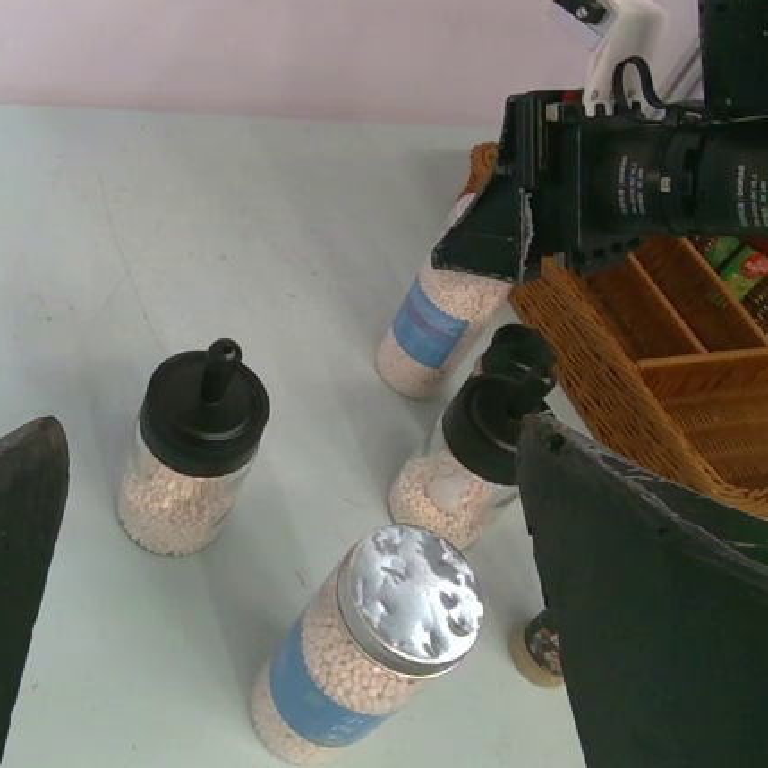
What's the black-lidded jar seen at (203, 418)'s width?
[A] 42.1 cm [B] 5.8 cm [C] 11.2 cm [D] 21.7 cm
[B]
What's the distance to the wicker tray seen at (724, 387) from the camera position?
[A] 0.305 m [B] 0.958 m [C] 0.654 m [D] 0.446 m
[C]
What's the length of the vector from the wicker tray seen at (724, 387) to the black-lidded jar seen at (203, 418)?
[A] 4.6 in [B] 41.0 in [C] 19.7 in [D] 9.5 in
[C]
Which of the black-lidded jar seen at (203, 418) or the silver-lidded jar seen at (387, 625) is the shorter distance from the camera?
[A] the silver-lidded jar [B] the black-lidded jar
[A]
